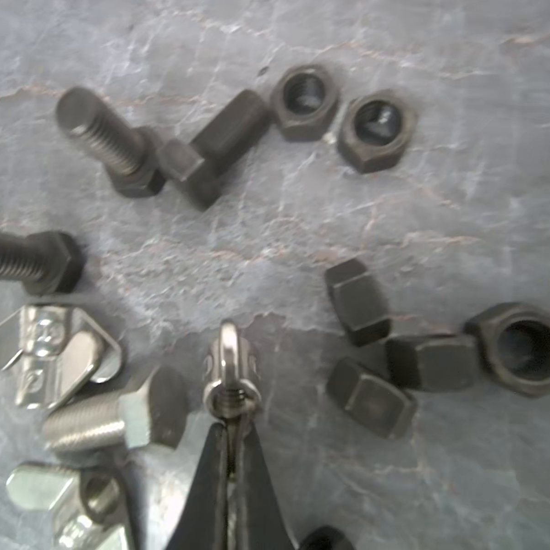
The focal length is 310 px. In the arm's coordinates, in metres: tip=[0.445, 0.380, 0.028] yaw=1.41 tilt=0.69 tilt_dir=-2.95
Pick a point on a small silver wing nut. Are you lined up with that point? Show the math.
Small silver wing nut: at (229, 376)
Going straight down, the gripper lands at: (237, 426)
Error right in the image ≈ 0.003 m
Error up in the image ≈ 0.019 m
Image right, in the arm's axes = (cos(yaw), sin(yaw)) = (cos(1.41), sin(1.41)) = (0.160, 0.987)
Image up, in the arm's axes = (-sin(yaw), cos(yaw)) = (-0.987, 0.160)
Move = error right × image right + error up × image up = 0.003 × (0.160, 0.987) + 0.019 × (-0.987, 0.160) = (-0.018, 0.006) m
New position = tip + move = (0.445, 0.380) + (-0.018, 0.006) = (0.427, 0.386) m
Length of the move = √((-0.018)² + 0.006²) = 0.019 m
Lined up (within 0.02 m)? 0.019 < 0.02, so yes
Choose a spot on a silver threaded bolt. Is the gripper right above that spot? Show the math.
Silver threaded bolt: at (107, 422)
Going straight down, the gripper lands at: (237, 426)
Error right in the image ≈ -0.040 m
Error up in the image ≈ 0.003 m
Image right, in the arm's axes = (cos(yaw), sin(yaw)) = (cos(1.41), sin(1.41)) = (0.160, 0.987)
Image up, in the arm's axes = (-sin(yaw), cos(yaw)) = (-0.987, 0.160)
Move = error right × image right + error up × image up = -0.040 × (0.160, 0.987) + 0.003 × (-0.987, 0.160) = (-0.009, -0.039) m
New position = tip + move = (0.445, 0.380) + (-0.009, -0.039) = (0.436, 0.341) m
Length of the move = √((-0.009)² + (-0.039)²) = 0.040 m
Lined up (within 0.02 m)? 0.040 ≥ 0.02, so no
